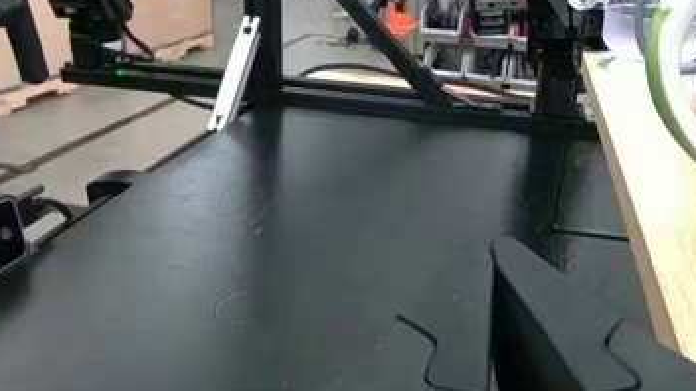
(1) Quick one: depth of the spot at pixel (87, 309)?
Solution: ~45.2 cm.
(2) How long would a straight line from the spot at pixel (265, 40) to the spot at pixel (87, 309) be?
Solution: ~43.6 cm.
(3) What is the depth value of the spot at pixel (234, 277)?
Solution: ~48.1 cm.
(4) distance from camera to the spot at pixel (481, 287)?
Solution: ~8.4 cm.
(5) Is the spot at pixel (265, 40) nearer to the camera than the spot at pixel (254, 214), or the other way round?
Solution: The spot at pixel (254, 214).
